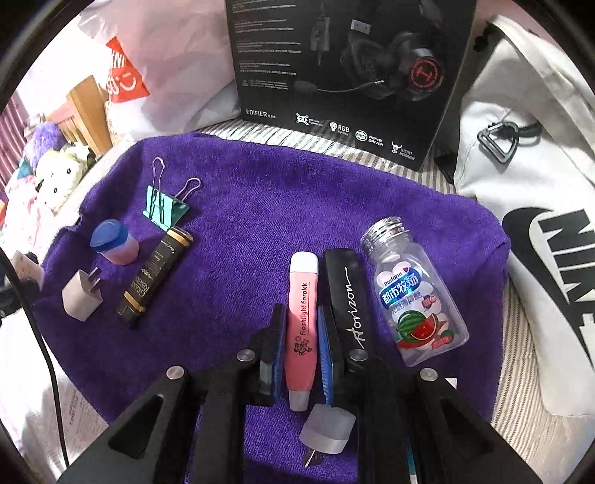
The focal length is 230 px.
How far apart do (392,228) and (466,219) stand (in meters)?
0.06

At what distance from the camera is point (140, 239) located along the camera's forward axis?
0.503 feet

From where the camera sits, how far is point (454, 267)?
133mm

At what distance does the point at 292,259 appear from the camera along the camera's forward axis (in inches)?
5.23

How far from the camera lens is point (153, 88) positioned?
147 millimetres

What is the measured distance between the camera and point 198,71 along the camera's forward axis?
163 millimetres

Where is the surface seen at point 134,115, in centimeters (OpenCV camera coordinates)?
(-19.9, -16.2, 17.9)

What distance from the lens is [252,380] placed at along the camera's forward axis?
0.232 ft

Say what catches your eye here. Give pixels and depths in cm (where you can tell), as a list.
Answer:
- towel [260, 223]: 15.8 cm
- pink flashlight earpick [302, 317]: 11.6 cm
- white cap [304, 262]: 13.1 cm
- teal binder clip [164, 209]: 15.0 cm
- clear candy bottle [413, 294]
- black Horizon case [348, 294]: 12.2 cm

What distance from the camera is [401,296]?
10.7 centimetres

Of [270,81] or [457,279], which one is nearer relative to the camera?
[457,279]

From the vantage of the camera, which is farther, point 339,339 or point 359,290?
point 359,290

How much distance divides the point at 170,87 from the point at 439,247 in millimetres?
285

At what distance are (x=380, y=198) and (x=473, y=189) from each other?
9.4 centimetres

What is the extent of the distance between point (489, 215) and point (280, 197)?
0.15 metres

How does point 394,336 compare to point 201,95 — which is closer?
point 394,336

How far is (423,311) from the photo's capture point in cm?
9.7

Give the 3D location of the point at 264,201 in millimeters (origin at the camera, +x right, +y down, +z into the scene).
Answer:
(-28, -39, 167)
